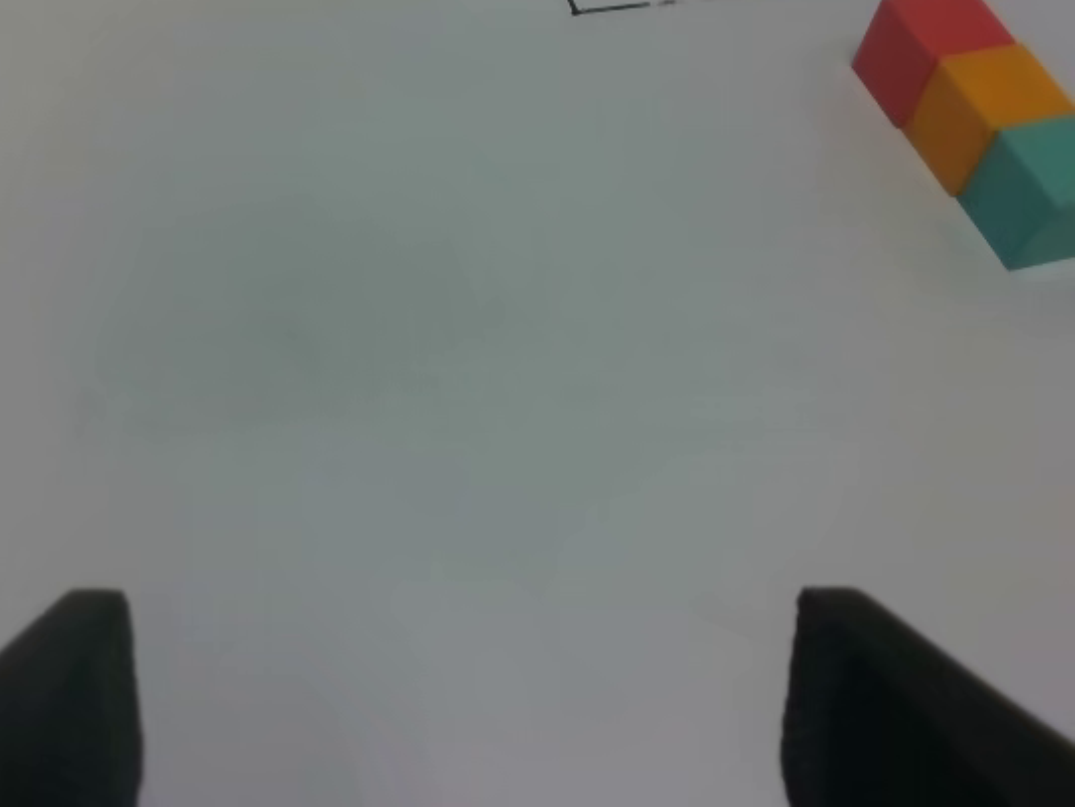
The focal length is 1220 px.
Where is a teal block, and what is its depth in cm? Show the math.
Pixel: (1019, 198)
Endpoints: (1016, 127), (1016, 268)
Span in the image = 268 - 127 = 141 px
Physical span ≈ 5.1 cm
Distance = focal length * physical span / span in the image = 1220 * 5.1 / 141 = 44.1 cm
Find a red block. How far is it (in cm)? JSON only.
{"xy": [929, 23], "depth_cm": 47.9}
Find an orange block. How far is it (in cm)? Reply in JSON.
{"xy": [987, 91], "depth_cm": 45.7}
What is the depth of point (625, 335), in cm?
42.8
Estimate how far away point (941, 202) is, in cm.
47.4
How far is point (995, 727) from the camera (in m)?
0.093
